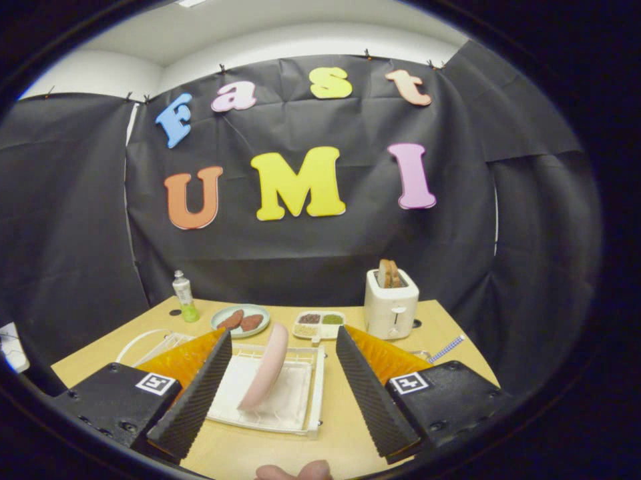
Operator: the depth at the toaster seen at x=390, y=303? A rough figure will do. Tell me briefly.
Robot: I'd estimate 50 cm.
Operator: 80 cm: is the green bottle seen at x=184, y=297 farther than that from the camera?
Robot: no
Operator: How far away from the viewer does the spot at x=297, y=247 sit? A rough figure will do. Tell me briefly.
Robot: Looks like 80 cm.
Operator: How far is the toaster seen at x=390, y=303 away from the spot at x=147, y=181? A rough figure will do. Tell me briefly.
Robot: I'd say 114 cm.
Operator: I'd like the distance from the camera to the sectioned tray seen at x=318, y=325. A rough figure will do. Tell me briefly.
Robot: Maybe 60 cm.
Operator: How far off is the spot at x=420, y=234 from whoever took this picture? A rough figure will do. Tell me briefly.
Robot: I'd estimate 79 cm.
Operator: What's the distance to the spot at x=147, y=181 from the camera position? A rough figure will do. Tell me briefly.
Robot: It's about 74 cm away.
